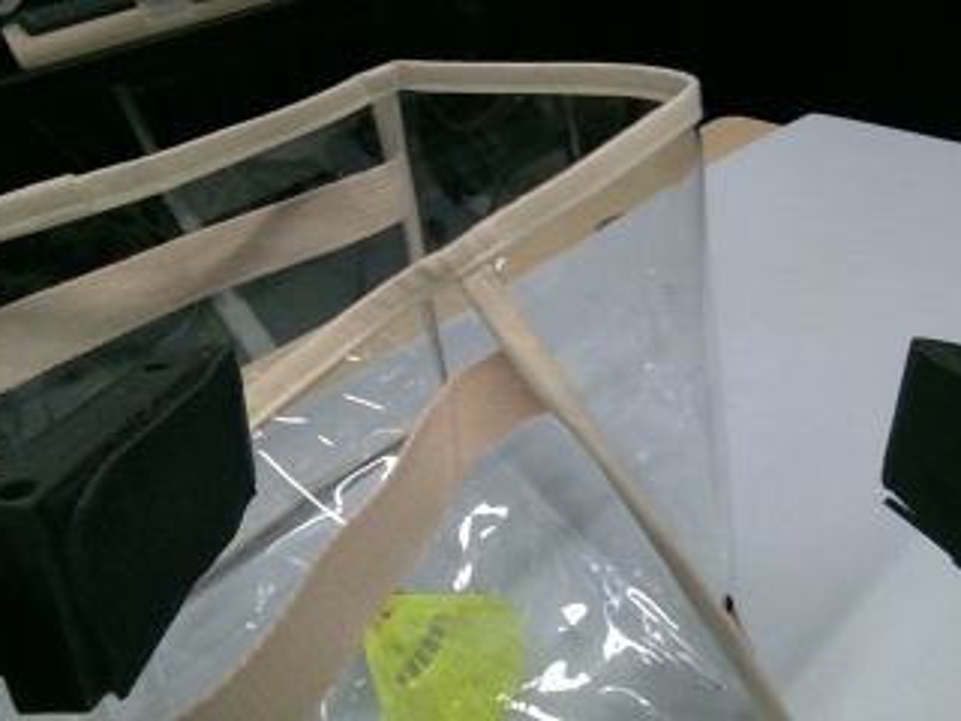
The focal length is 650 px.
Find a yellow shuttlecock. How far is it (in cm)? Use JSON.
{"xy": [445, 644], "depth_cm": 27.1}
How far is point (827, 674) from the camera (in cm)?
25.6
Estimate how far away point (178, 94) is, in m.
1.417
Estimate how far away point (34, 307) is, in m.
0.226
